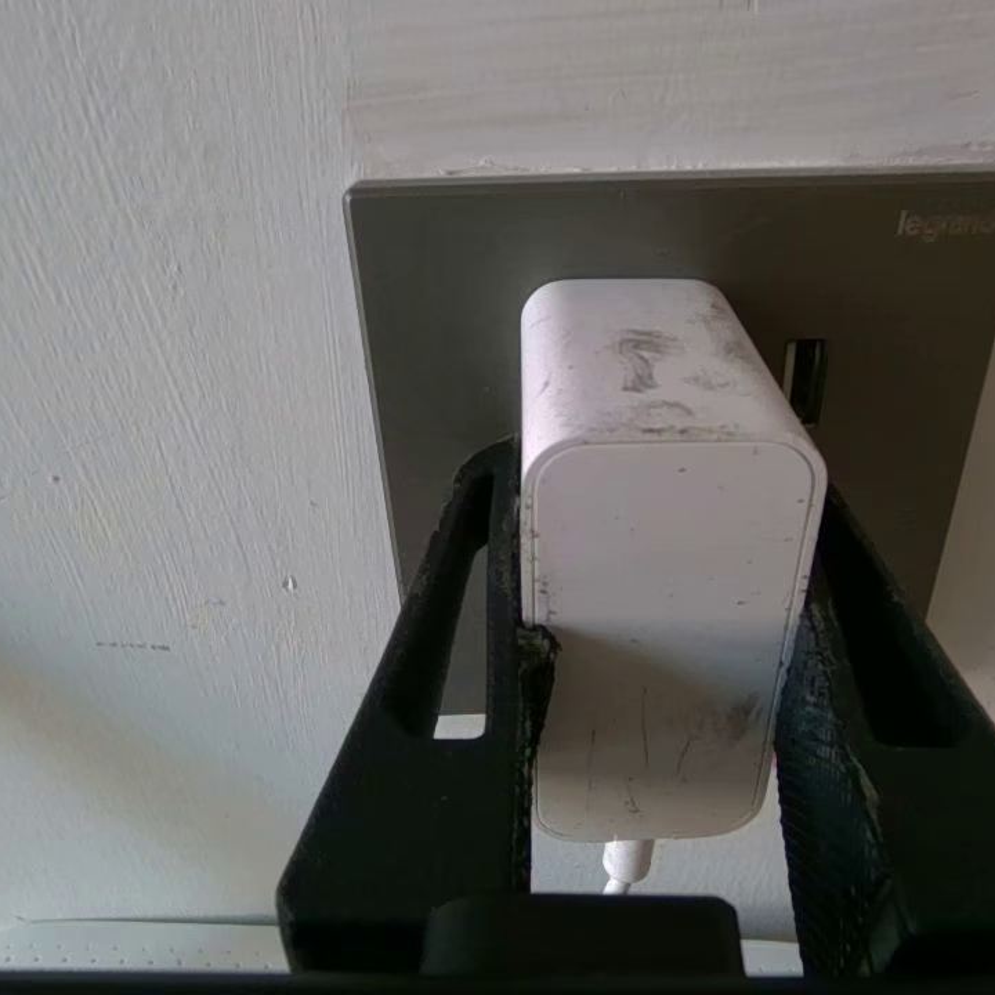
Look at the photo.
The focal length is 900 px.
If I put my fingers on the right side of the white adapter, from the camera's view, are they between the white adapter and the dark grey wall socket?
Yes.

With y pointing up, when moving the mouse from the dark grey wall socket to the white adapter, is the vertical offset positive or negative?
Negative.

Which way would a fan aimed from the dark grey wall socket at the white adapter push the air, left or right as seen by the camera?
Left.

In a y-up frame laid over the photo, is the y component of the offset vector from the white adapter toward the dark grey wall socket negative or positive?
Positive.

